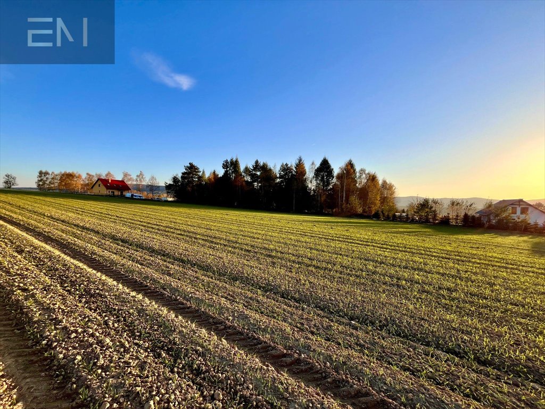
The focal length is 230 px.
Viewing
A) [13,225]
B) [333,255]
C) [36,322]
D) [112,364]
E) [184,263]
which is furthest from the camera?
[13,225]

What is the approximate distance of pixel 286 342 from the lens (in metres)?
4.06

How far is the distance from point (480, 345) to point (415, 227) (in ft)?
98.3

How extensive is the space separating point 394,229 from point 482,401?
2477 cm

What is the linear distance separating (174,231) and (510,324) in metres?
15.7

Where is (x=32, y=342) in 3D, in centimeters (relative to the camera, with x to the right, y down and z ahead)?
(-389, 223, 367)

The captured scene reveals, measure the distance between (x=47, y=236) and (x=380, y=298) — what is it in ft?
47.9

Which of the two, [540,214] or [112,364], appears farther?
[540,214]

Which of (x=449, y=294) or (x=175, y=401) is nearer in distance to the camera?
(x=175, y=401)

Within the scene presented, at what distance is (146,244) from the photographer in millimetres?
10797

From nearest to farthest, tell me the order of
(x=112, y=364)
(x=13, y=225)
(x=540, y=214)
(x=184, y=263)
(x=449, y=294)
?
(x=112, y=364), (x=449, y=294), (x=184, y=263), (x=13, y=225), (x=540, y=214)

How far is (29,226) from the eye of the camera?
523 inches

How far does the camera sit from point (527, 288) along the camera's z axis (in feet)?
24.9

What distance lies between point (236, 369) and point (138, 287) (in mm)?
4047

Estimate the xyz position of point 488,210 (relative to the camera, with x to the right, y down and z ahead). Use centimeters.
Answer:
(3247, 92, 3397)

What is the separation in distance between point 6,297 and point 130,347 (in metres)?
3.81

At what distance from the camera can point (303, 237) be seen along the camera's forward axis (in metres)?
15.8

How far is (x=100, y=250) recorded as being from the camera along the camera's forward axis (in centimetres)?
909

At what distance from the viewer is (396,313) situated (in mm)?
5270

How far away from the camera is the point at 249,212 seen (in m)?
41.7

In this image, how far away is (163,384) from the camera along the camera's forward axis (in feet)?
9.76

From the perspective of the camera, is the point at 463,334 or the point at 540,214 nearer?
the point at 463,334

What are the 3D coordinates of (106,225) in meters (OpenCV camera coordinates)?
(-11.22, 1.42, 15.27)
